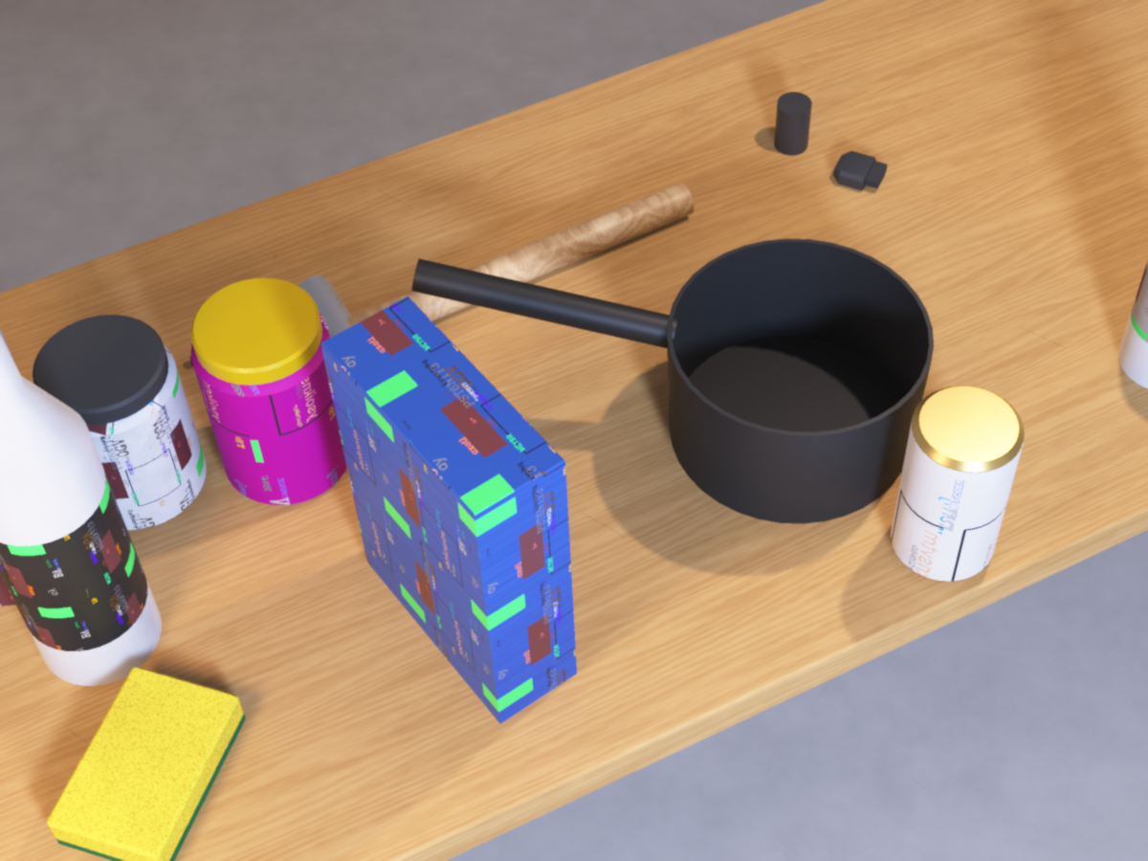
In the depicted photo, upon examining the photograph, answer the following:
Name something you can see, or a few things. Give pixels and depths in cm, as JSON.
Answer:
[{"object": "box", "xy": [456, 505], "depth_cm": 91.3}, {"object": "jar", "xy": [128, 412], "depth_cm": 107.8}]

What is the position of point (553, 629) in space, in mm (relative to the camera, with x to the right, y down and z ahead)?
(-12, 116, 1027)

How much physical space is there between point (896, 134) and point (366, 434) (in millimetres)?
589

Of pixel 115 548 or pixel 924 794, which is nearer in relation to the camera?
pixel 115 548

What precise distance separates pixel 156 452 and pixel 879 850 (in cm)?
97.4

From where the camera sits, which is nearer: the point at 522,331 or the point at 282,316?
the point at 282,316

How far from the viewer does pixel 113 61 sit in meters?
2.60

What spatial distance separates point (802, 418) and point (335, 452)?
0.32m

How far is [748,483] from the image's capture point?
3.699 feet

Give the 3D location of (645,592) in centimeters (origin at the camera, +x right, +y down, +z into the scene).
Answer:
(4.5, 10.3, 112.0)

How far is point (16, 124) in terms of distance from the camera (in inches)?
99.29

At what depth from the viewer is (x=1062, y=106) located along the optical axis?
139.8 cm

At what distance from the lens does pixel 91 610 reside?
3.384ft

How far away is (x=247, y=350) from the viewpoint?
3.527ft

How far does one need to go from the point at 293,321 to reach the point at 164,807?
301 millimetres

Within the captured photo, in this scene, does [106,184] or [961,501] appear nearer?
[961,501]

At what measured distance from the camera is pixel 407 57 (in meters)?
2.59

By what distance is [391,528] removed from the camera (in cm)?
104.6
